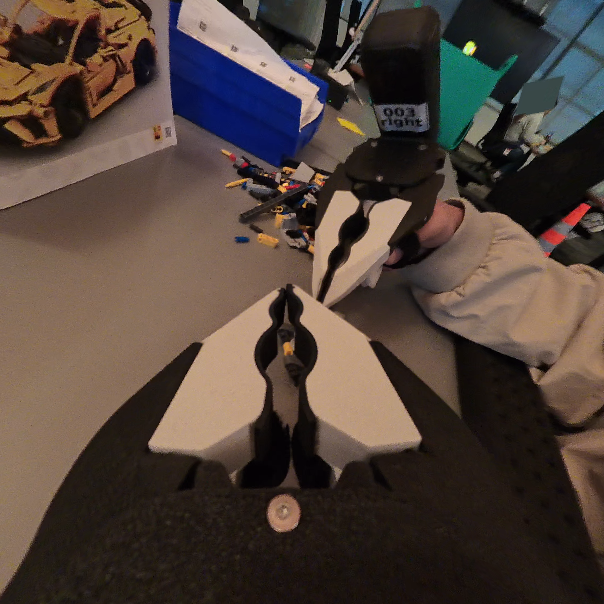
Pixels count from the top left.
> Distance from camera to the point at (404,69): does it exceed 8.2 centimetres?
yes
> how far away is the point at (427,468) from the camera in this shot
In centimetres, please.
roughly 6.0 centimetres
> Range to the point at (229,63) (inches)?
roughly 15.4 inches
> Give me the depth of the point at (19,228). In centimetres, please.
roughly 21.7 centimetres
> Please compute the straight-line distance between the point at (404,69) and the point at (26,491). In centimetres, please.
roughly 31.4 centimetres
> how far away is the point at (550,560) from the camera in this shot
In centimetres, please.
roughly 19.1 centimetres
